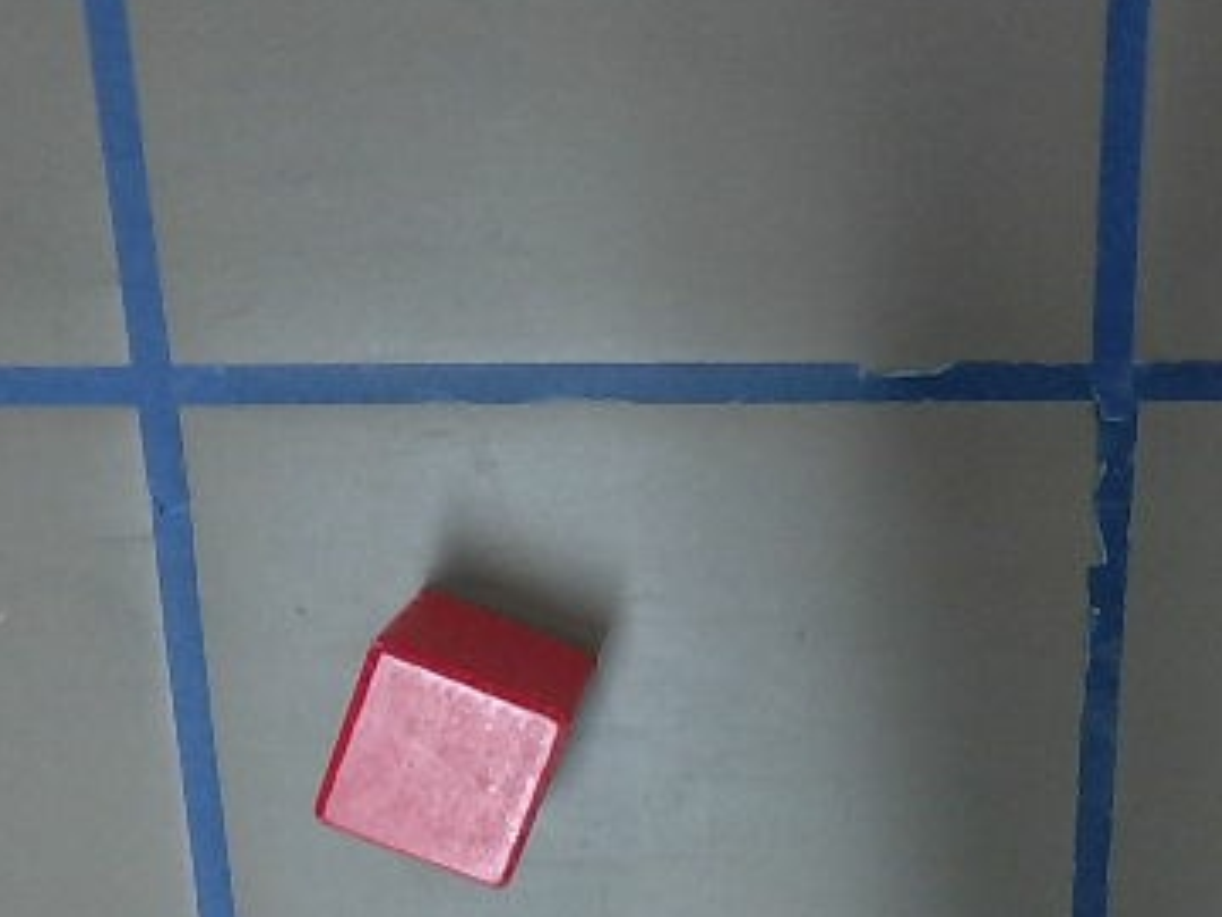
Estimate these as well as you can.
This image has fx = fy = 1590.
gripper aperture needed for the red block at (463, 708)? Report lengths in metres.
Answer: The red block at (463, 708): about 0.051 metres.
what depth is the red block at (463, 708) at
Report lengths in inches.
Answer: 14.9 inches, roughly.
